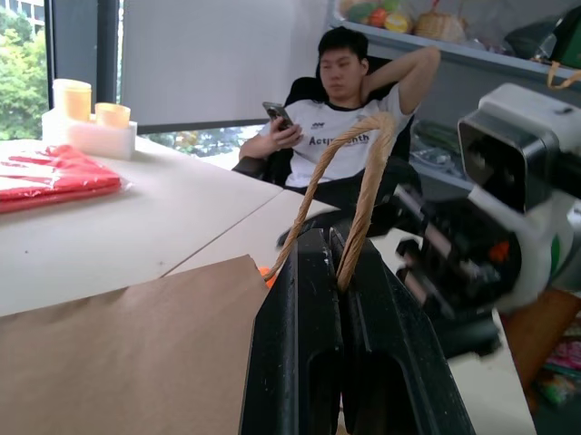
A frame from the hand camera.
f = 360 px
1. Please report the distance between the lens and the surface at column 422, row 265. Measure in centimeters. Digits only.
19.7
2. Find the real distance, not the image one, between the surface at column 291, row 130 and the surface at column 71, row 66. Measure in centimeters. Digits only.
59.8
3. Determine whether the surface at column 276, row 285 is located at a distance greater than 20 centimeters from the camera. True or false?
false
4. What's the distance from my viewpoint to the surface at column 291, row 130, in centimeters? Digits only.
106.7
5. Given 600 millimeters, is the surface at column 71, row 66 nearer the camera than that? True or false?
false
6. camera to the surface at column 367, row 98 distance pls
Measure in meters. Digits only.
1.135
